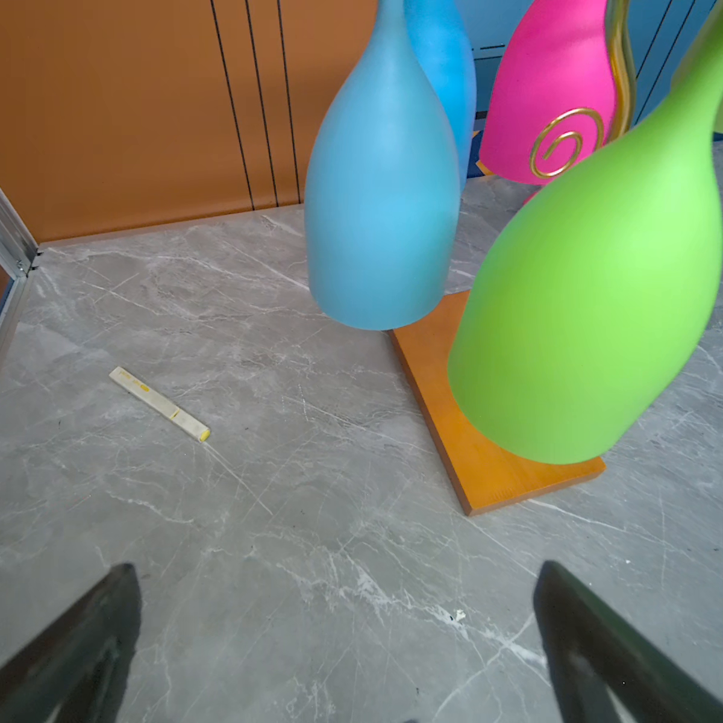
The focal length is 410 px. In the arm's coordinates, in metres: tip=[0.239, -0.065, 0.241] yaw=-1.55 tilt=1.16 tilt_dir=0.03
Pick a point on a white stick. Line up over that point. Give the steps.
White stick: pixel (122, 378)
Spot straight below the gripper: (342, 671)
Error right in the picture ≈ -0.222 m
Error up in the picture ≈ 0.230 m
Picture right, in the arm's axes = (cos(yaw), sin(yaw)) = (cos(-1.55), sin(-1.55)) = (0.021, -1.000)
Picture up, in the arm's axes = (-sin(yaw), cos(yaw)) = (1.000, 0.021)
Move = error right · picture right + error up · picture up = -0.222 · (0.021, -1.000) + 0.230 · (1.000, 0.021) = (0.225, 0.227) m
Goal = tip + move = (0.239, -0.065) + (0.225, 0.227) = (0.464, 0.162) m
Distance to move = √(0.225² + 0.227²) = 0.320 m
Lined up before the move (within 0.02 m)? 0.320 ≥ 0.02, so no
